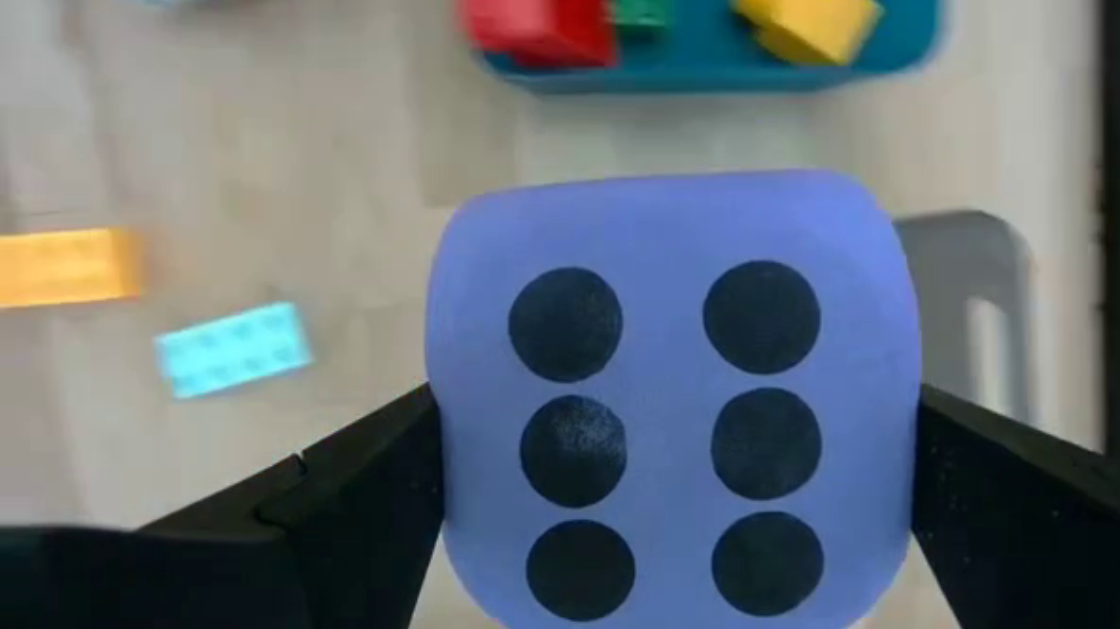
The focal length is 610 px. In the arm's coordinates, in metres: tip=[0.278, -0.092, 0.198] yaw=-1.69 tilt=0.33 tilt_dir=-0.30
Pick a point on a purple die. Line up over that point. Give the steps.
Purple die: at (673, 339)
Spot straight below the gripper: (665, 400)
Gap right in the image ≈ -0.003 m
Gap up in the image ≈ 0.013 m
Image right, in the arm's axes = (cos(yaw), sin(yaw)) = (cos(-1.69), sin(-1.69)) = (-0.119, -0.993)
Image up, in the arm's axes = (-sin(yaw), cos(yaw)) = (0.993, -0.119)
Move = gap right × image right + gap up × image up = -0.003 × (-0.119, -0.993) + 0.013 × (0.993, -0.119) = (0.013, 0.001) m
Goal = tip + move = (0.278, -0.092) + (0.013, 0.001) = (0.291, -0.091) m
Distance to move = √(0.013² + 0.001²) = 0.013 m
Lined up before moving (within 0.02 m)? 0.013 < 0.02, so yes
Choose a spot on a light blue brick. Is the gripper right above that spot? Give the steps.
Light blue brick: at (233, 350)
Spot straight below the gripper: (665, 400)
Gap right in the image ≈ -0.175 m
Gap up in the image ≈ -0.015 m, ignoring height (the point only appears above the landing spot because of the viewpoint)
Image right, in the arm's axes = (cos(yaw), sin(yaw)) = (cos(-1.69), sin(-1.69)) = (-0.119, -0.993)
Image up, in the arm's axes = (-sin(yaw), cos(yaw)) = (0.993, -0.119)
Move = gap right × image right + gap up × image up = -0.175 × (-0.119, -0.993) + (-0.015) × (0.993, -0.119) = (0.006, 0.176) m
Goal = tip + move = (0.278, -0.092) + (0.006, 0.176) = (0.284, 0.084) m
Distance to move = √(0.006² + 0.176²) = 0.176 m
Lined up (within 0.02 m)? 0.176 ≥ 0.02, so no
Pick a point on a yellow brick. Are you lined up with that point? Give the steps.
Yellow brick: at (65, 267)
Spot straight below the gripper: (665, 400)
Gap right in the image ≈ -0.240 m
Gap up in the image ≈ 0.024 m
Image right, in the arm's axes = (cos(yaw), sin(yaw)) = (cos(-1.69), sin(-1.69)) = (-0.119, -0.993)
Image up, in the arm's axes = (-sin(yaw), cos(yaw)) = (0.993, -0.119)
Move = gap right × image right + gap up × image up = -0.240 × (-0.119, -0.993) + 0.024 × (0.993, -0.119) = (0.052, 0.235) m
Goal = tip + move = (0.278, -0.092) + (0.052, 0.235) = (0.330, 0.143) m
Distance to move = √(0.052² + 0.235²) = 0.241 m
Lined up (within 0.02 m)? 0.241 ≥ 0.02, so no
